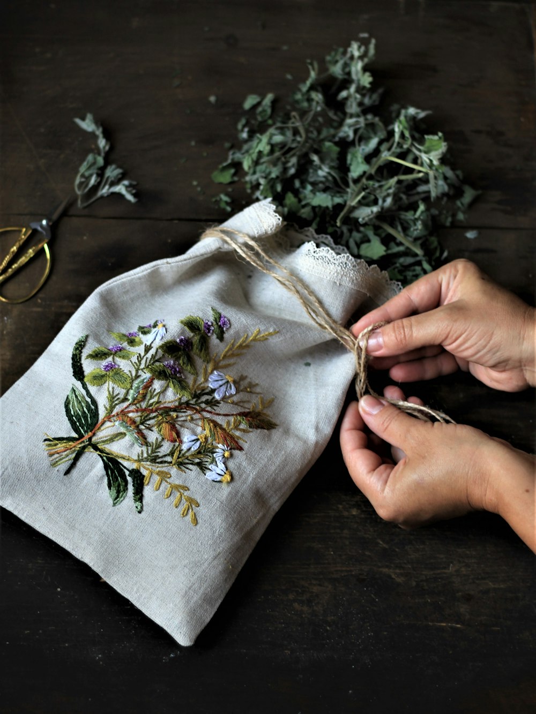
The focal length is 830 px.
Prompt: From this vantage point, how far off is the jute twine cord at pixel 317,316 in cm? A rough figure will do. Number only.
Response: 54

